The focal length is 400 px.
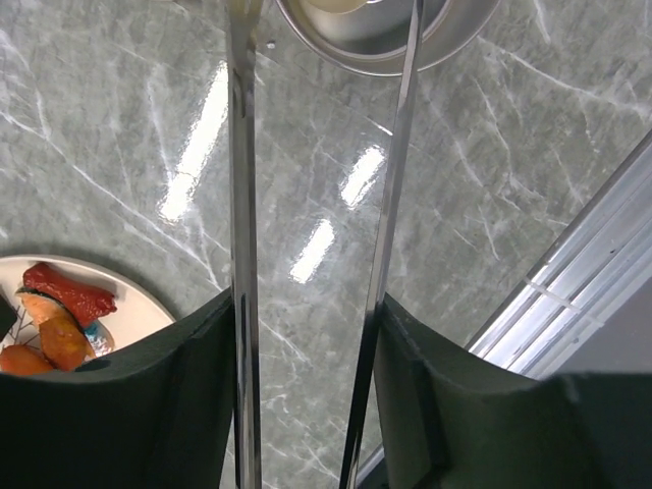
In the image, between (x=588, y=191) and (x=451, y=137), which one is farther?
(x=588, y=191)

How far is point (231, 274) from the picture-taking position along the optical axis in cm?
30.3

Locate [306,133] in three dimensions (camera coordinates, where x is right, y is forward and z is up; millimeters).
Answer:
(-12, 264, 75)

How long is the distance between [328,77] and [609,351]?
0.349 meters

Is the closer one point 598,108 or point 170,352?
point 170,352

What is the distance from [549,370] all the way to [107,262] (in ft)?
1.289

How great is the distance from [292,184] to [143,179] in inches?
4.01

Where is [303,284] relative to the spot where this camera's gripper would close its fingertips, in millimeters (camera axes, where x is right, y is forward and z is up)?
(-11, 165, -12)

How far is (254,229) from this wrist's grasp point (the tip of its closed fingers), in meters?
0.152

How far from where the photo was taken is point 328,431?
1.273 ft

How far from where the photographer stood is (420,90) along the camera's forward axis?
257mm

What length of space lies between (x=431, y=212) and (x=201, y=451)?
238mm

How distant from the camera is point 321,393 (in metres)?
0.366

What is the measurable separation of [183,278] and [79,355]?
0.093 meters

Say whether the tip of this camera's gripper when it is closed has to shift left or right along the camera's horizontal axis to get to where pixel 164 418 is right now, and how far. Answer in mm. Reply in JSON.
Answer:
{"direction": "left", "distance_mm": 24}

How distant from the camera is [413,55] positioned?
24.0cm

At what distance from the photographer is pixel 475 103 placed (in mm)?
263

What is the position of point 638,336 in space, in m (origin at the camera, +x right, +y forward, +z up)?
(0.284, 0.357, -0.081)

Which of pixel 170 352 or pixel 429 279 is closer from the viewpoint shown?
pixel 170 352

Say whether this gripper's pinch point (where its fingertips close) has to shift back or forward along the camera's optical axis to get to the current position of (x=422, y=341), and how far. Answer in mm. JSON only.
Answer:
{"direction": "back", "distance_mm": 57}

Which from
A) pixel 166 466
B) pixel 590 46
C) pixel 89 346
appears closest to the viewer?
pixel 166 466

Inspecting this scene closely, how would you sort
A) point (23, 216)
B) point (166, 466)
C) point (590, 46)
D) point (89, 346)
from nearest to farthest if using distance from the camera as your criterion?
point (166, 466)
point (590, 46)
point (23, 216)
point (89, 346)

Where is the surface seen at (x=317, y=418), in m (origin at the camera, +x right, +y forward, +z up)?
(-0.007, 0.379, -0.163)

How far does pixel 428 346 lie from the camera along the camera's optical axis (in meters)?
0.089

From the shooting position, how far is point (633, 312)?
34.5 centimetres

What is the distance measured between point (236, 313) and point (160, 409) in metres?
0.058

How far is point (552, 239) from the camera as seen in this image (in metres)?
0.311
